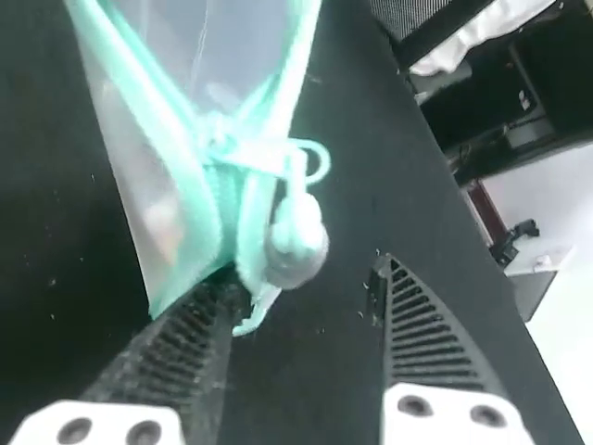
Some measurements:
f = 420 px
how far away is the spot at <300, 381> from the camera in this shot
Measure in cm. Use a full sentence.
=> The distance between the lens and the spot at <300, 381> is 31.0 cm.
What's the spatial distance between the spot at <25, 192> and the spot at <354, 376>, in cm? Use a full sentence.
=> The straight-line distance between the spot at <25, 192> and the spot at <354, 376> is 26.4 cm.
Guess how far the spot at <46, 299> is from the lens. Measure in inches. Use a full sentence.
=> The spot at <46, 299> appears at a camera distance of 9.2 in.
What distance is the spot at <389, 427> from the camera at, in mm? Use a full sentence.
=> The distance from the camera to the spot at <389, 427> is 74 mm.
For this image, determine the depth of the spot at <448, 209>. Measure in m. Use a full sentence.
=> The camera sees the spot at <448, 209> at a depth of 0.457 m.
